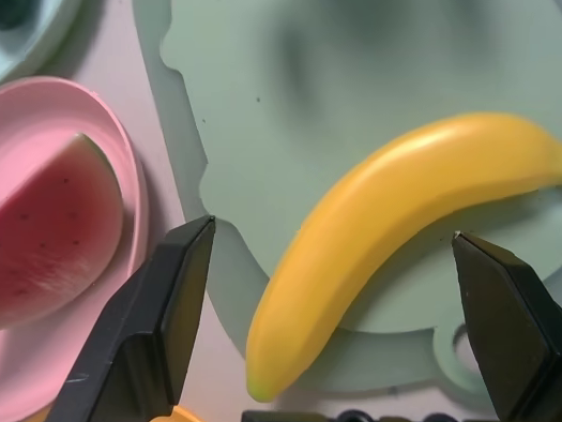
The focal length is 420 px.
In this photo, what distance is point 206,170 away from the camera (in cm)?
23.3

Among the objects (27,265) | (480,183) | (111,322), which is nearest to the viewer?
(111,322)

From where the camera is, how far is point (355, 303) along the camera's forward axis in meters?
0.184

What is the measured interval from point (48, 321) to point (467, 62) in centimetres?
26.3

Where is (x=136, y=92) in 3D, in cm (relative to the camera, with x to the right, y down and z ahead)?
(-9.0, -7.4, 26.8)

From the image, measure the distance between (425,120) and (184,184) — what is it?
13.1cm

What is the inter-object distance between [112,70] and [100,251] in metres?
0.127

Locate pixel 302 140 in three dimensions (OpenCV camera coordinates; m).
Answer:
(0.011, -0.036, 0.216)

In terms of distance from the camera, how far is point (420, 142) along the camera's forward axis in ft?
0.524

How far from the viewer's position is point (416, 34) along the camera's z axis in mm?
206

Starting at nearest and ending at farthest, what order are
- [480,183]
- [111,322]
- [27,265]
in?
[111,322]
[480,183]
[27,265]

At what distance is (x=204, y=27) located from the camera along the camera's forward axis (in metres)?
0.260

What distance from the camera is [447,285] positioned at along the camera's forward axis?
0.172m

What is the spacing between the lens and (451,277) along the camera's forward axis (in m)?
0.172

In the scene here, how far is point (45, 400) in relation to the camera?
0.216 metres

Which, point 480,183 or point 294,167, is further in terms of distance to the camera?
point 294,167

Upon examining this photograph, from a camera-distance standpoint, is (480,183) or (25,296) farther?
(25,296)

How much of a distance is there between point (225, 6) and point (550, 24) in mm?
175

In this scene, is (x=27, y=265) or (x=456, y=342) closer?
(x=456, y=342)

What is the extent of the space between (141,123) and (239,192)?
0.085 meters

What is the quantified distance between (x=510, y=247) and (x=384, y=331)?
2.42 inches

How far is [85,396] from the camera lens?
0.066 meters

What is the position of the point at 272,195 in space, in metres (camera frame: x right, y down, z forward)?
(-0.004, -0.008, 0.215)
